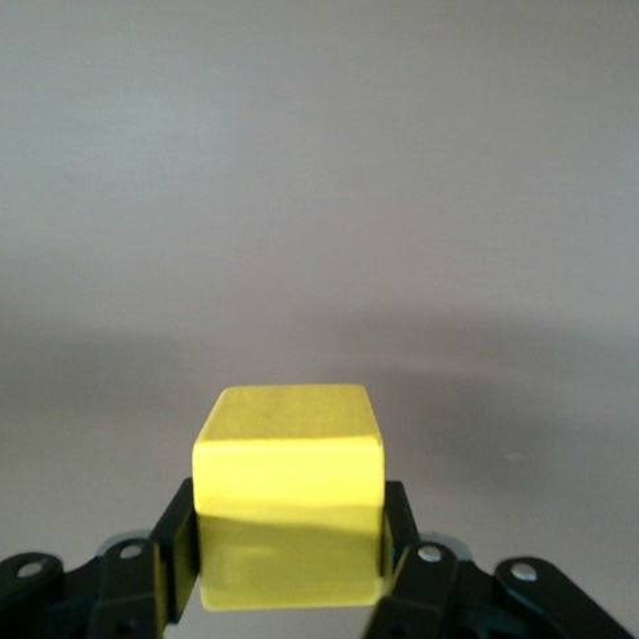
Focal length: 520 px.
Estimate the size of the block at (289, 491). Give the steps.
Actual span ≈ 6.8 cm
Edges: (286, 385), (294, 607)
Span in the image = √((294 − 286)² + (607 − 385)²) = 222 px
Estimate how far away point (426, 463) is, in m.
0.358
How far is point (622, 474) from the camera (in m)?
0.353
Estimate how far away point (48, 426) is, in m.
0.365
